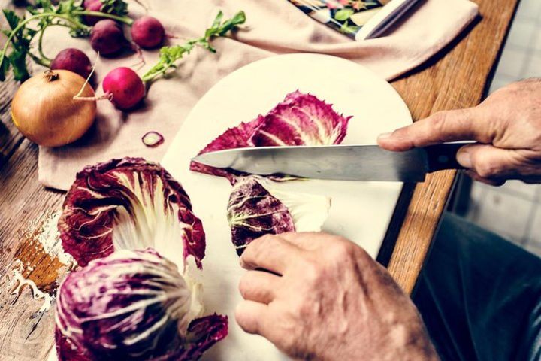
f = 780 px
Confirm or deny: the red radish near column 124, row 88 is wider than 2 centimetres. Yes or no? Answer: Yes
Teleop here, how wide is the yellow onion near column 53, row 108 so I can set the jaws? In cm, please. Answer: 8.0
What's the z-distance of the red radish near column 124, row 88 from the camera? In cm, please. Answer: 76.2
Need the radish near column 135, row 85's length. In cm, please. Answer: 18.5
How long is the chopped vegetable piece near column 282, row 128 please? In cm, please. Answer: 15.0
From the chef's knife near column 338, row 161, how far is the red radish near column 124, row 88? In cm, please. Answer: 23.0
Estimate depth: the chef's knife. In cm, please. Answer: 67.7
